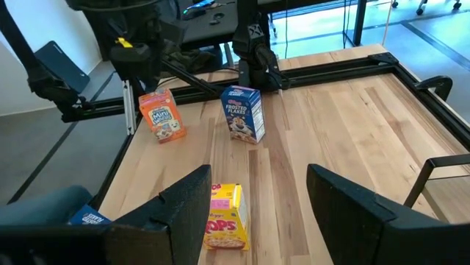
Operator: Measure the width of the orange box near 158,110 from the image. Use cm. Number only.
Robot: 7.5
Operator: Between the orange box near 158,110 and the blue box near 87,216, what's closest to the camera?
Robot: blue box
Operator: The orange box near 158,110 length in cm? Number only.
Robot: 12.8
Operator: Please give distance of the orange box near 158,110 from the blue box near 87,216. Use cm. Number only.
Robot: 28.0
